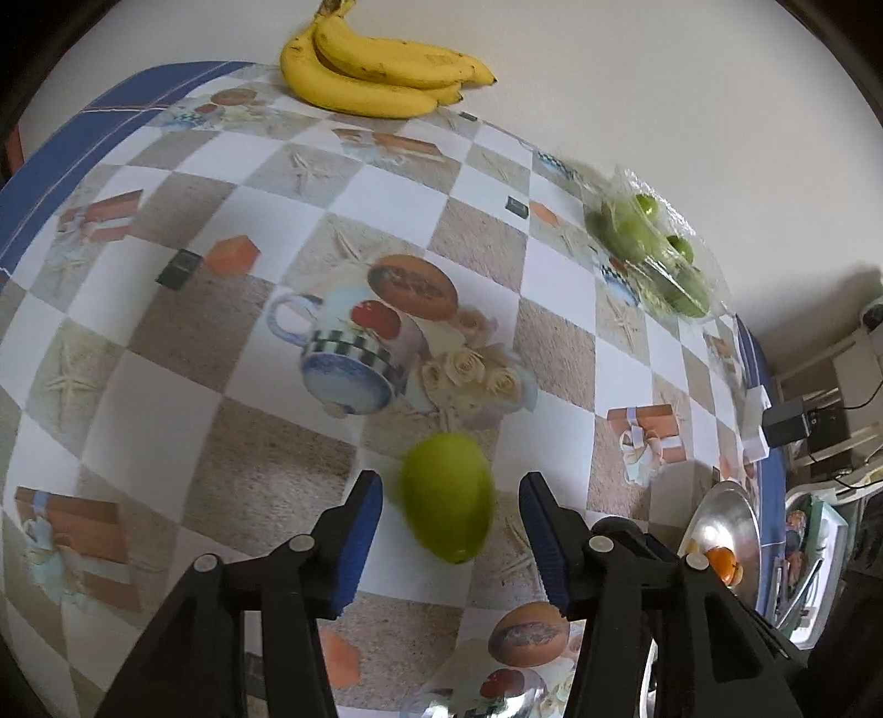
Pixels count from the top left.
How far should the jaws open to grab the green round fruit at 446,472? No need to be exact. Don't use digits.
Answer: thirty-nine millimetres
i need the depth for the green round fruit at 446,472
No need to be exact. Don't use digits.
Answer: one hundred thirty-four millimetres
